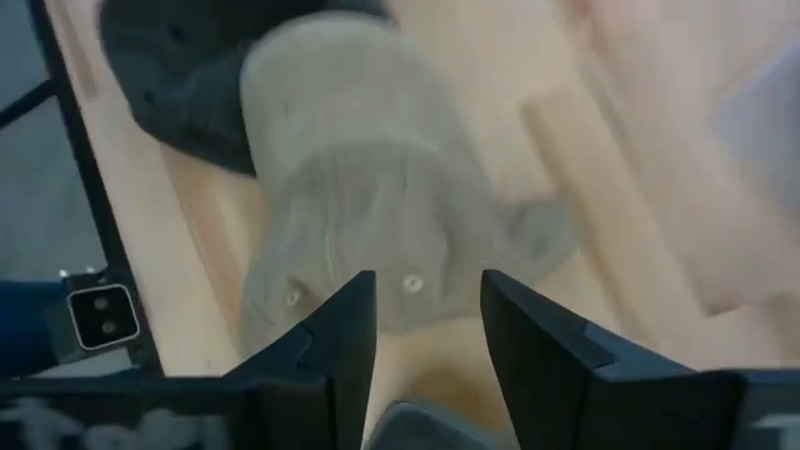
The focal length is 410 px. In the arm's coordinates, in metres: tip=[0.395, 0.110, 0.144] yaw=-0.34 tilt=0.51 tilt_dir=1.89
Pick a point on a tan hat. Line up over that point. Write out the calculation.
Tan hat: pixel (388, 208)
Where the gripper would land: (494, 266)
Error right in the picture ≈ -0.043 m
Error up in the picture ≈ 0.031 m
Picture right, in the arm's axes = (cos(yaw), sin(yaw)) = (cos(-0.34), sin(-0.34)) = (0.943, -0.333)
Picture up, in the arm's axes = (-sin(yaw), cos(yaw)) = (0.333, 0.943)
Move = error right · picture right + error up · picture up = -0.043 · (0.943, -0.333) + 0.031 · (0.333, 0.943) = (-0.030, 0.044) m
New position = tip + move = (0.395, 0.110) + (-0.030, 0.044) = (0.365, 0.154) m
Length of the move = √((-0.030)² + 0.044²) = 0.053 m
Already lined up (within 0.02 m)? 0.053 ≥ 0.02, so no
